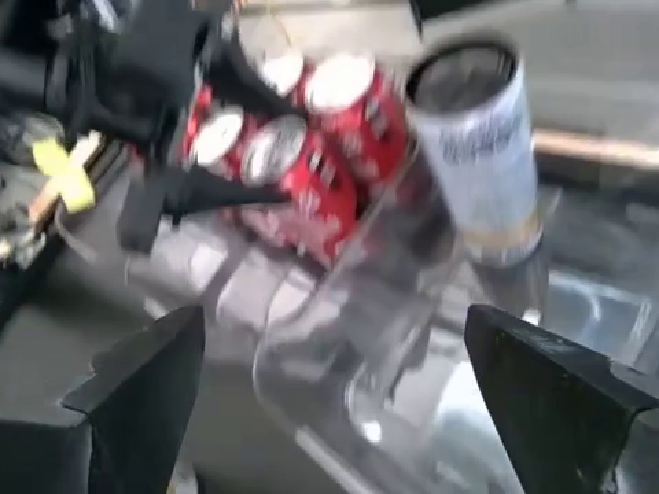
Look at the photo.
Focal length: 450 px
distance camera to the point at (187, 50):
23.6 centimeters
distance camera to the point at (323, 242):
35.2 centimeters
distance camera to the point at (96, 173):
70.3 centimeters
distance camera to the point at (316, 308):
30.6 centimeters
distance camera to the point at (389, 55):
188.4 centimeters
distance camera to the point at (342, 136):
32.2 centimeters
